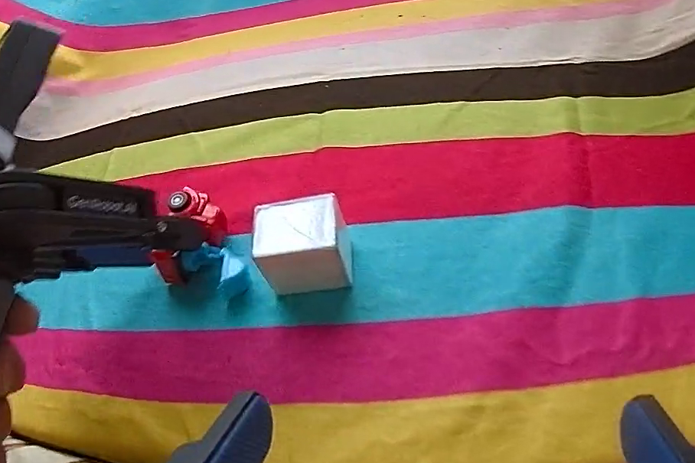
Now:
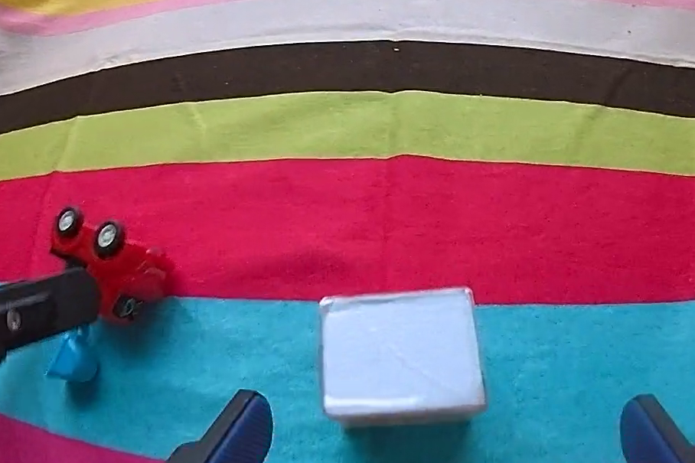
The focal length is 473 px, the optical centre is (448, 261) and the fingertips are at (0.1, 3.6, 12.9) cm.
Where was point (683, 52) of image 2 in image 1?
[544, 54]
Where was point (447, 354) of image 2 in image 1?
[318, 225]
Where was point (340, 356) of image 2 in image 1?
[262, 230]
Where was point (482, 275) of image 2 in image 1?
[366, 208]
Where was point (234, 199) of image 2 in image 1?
[221, 183]
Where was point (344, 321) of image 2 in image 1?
[266, 214]
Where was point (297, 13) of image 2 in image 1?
[263, 69]
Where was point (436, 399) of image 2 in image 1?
[310, 246]
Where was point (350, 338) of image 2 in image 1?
[269, 221]
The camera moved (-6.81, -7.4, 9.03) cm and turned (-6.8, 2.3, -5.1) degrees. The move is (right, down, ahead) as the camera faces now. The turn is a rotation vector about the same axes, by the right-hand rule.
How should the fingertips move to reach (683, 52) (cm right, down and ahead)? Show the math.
In image 1: (544, 54)
Lens distortion: too large to triangulate
Depth: about 25.3 cm
Right of the camera: about 15.0 cm
Down from the camera: about -13.4 cm
Offset = (right, down, depth) - fingertips = (15.0, -13.4, 25.3) - (0.1, 3.6, 12.9) = (14.9, -17.0, 12.4) cm
Would closing now pinch that exact spot? no
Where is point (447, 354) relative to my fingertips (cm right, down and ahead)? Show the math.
In image 1: (318, 225)
Lens distortion: small
Corrected for the turn = (318, 225) rotated by (6.8, -2.3, 5.1) degrees = (301, 154)
Shift in y = 154 - 354 = -200 px
Pixels from centre = 154 - 261 = -107 px
Depth = (focal length * move down - pixels from centre * move ahead) / shift = (473 * (-7.4) - (-107) * 9.03) / (-200) = (-3500.2 - (-966.21)) / (-200) = -2533.99 / (-200) = 12.7 cm
Right of the camera = (x - centre x) * depth / focal length = (447 - 448) * 12.7 / 473 = 0.0 cm
Down from the camera = (y - centre y) * depth / focal length = (354 - 261) * 12.7 / 473 = 2.5 cm
Offset = (right, down, depth) - fingertips = (0.0, 2.5, 12.7) - (0.1, 3.6, 12.9) = (-0.1, -1.1, -0.2) cm
Would closing now pinch that exact spot? maybe
